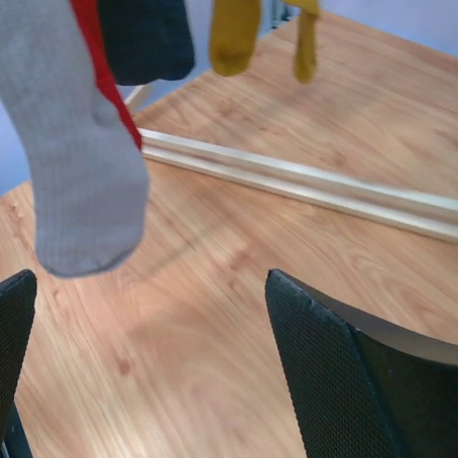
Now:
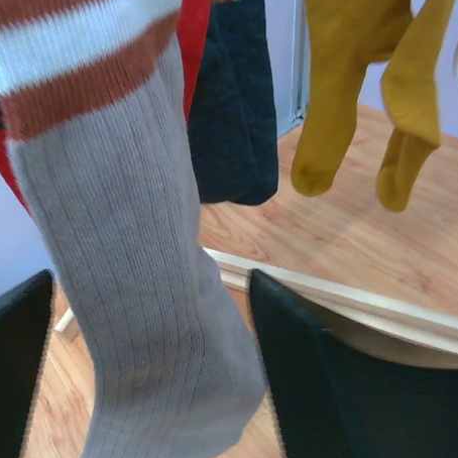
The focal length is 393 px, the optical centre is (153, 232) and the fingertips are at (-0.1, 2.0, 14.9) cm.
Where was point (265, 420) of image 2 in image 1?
[195, 259]
